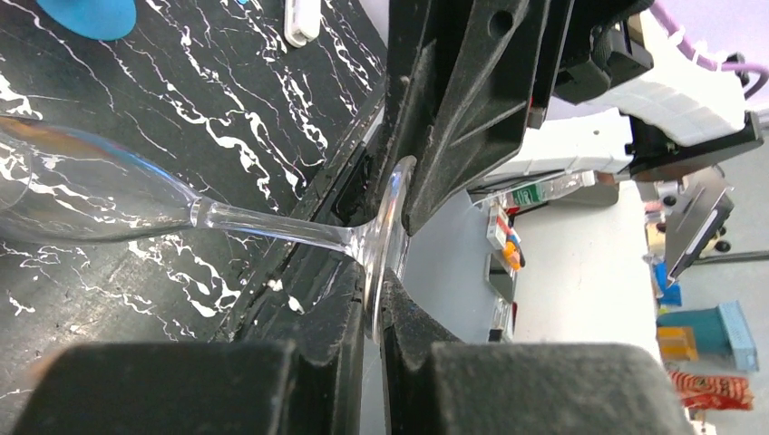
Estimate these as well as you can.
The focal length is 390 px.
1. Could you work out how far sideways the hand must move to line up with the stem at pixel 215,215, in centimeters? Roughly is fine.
Left: 6 cm
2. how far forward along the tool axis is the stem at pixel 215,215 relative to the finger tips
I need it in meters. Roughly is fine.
0.02 m
